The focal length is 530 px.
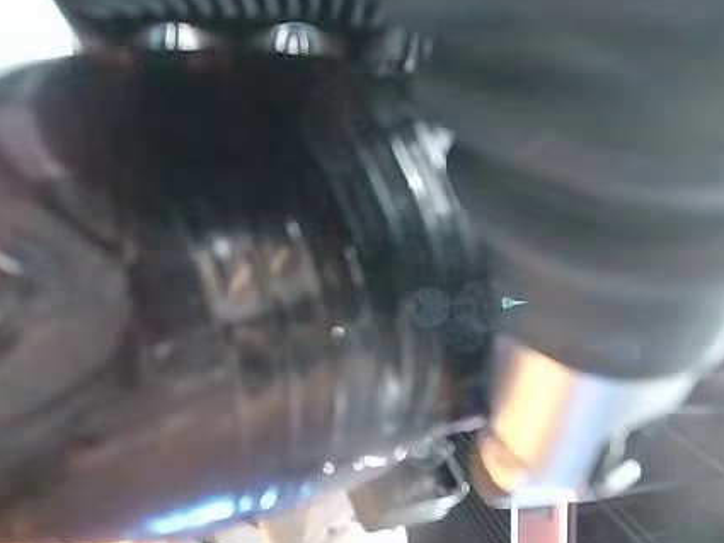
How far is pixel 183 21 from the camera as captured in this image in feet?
0.276

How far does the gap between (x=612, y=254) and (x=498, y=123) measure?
0.021m

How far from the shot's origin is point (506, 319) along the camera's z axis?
0.275 ft

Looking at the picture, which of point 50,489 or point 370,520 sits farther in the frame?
point 370,520

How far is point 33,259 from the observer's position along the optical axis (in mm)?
76

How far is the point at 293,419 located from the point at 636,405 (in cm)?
5.6

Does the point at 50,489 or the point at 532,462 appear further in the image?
the point at 532,462

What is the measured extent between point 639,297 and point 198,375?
0.202ft

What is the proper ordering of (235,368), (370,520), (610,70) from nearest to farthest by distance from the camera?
(610,70) → (235,368) → (370,520)

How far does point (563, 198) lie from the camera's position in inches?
2.64

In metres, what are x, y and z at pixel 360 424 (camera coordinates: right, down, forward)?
(0.000, 0.028, 0.094)

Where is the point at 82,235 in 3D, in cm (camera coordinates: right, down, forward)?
(-4.2, -0.5, 7.9)

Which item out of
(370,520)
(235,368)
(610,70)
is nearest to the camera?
(610,70)

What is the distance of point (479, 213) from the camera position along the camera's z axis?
0.075 metres

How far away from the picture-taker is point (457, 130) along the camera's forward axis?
72mm

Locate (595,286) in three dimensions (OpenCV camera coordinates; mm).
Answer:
(29, 2, 72)

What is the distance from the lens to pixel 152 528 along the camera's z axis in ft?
0.266

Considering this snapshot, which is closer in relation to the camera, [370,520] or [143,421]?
[143,421]

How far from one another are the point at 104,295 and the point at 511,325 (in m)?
0.062

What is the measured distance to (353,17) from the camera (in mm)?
94

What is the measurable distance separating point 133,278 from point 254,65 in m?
0.040

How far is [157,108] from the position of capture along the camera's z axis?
82 millimetres

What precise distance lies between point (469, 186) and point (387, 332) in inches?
1.09
